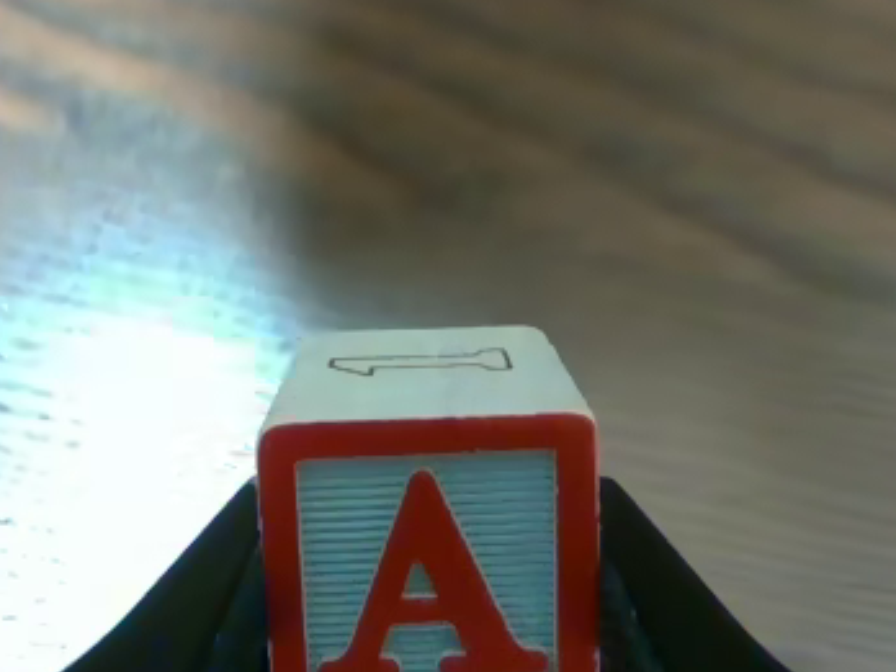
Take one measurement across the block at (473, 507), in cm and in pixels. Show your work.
Physical size ≈ 2.9 cm
Edges: (261, 507), (596, 507)
Size in pixels = 596 − 261 = 335 px
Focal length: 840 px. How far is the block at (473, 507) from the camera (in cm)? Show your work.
Depth = focal length × physical size / size in pixels = 840 × 2.9 / 335 = 7.3 cm
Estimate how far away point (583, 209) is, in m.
0.154
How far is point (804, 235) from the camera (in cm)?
15.9
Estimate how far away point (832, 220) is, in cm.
15.9
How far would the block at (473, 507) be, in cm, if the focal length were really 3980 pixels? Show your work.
Depth = focal length × physical size / size in pixels = 3980 × 2.9 / 335 = 34.5 cm
